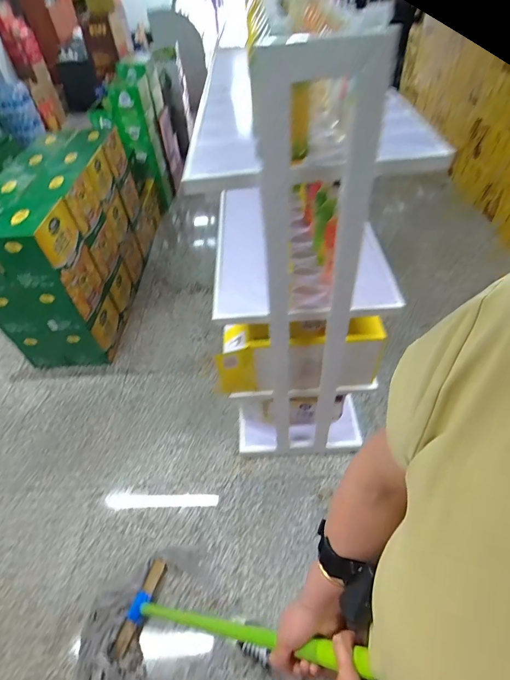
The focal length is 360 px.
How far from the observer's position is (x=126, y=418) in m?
1.725

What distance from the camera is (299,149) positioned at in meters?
0.624

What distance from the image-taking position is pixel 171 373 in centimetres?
189.2

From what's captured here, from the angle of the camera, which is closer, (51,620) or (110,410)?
(51,620)

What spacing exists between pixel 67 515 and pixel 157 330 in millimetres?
1021

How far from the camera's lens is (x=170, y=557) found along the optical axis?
1257 millimetres

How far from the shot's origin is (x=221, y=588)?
1.213 m

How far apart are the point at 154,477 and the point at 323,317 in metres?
1.055

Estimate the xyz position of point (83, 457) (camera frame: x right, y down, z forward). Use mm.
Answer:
(-755, 518, 1607)

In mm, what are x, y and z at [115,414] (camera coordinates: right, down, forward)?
(-663, 354, 1727)

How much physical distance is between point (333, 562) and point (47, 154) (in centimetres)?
217.1

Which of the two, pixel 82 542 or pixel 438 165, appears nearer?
pixel 438 165

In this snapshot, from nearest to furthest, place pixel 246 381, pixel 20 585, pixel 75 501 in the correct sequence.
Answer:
pixel 246 381, pixel 20 585, pixel 75 501

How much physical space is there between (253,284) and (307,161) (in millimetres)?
371

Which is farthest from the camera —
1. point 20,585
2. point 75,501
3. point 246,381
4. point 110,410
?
point 110,410

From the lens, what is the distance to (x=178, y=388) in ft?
5.962

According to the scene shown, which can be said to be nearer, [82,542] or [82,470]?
[82,542]

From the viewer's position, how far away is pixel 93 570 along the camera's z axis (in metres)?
1.256

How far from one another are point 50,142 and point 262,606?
2.311m

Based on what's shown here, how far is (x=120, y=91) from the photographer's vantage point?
235.3 centimetres

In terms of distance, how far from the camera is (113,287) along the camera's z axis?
78.82 inches

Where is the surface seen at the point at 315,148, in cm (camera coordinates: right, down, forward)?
(11.5, -36.5, 69.3)

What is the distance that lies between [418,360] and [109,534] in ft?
4.596
